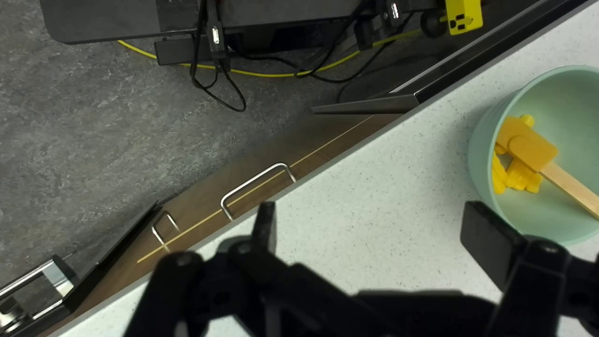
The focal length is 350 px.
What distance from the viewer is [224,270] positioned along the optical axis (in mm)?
112

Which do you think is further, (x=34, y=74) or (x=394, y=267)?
(x=34, y=74)

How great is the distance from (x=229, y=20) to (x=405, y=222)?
0.335 m

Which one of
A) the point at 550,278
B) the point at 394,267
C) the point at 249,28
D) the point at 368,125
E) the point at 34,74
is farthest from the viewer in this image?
the point at 34,74

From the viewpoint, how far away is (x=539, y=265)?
0.324 ft

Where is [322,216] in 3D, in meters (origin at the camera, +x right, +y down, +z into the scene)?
(0.025, 0.054, 0.388)

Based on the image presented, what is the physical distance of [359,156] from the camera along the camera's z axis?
38.4 centimetres

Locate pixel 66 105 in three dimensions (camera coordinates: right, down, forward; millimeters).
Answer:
(-773, -208, 1149)

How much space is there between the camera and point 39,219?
119.9 cm

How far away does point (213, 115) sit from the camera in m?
1.235

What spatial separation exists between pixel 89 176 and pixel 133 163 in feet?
0.493

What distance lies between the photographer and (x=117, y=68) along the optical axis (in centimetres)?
115.4

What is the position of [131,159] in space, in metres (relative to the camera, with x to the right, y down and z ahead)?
(-0.588, -0.031, 1.215)

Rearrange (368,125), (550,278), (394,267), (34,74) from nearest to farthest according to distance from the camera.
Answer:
1. (550,278)
2. (394,267)
3. (368,125)
4. (34,74)

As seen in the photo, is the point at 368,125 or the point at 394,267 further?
the point at 368,125

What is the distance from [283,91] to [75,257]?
0.933 m

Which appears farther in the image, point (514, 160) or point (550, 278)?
point (514, 160)

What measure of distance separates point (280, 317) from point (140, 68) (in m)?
1.250

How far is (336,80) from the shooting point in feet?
4.170

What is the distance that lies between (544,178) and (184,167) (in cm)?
110.0

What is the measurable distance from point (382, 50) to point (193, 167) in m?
0.814

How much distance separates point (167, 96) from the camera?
1197 millimetres

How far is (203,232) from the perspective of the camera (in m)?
0.496
